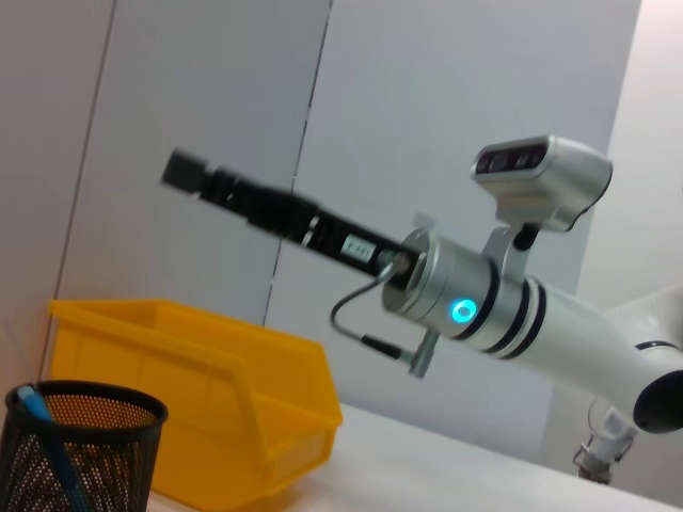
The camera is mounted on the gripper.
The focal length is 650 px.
distance camera to the spot at pixel [408, 212]	0.859 m
the spot at pixel [350, 422] z-depth	0.778 m
far object the spot at pixel [391, 480] vs the spot at pixel [207, 237]	The spot at pixel [207, 237]
the spot at pixel [168, 230] distance from lens	0.673 m
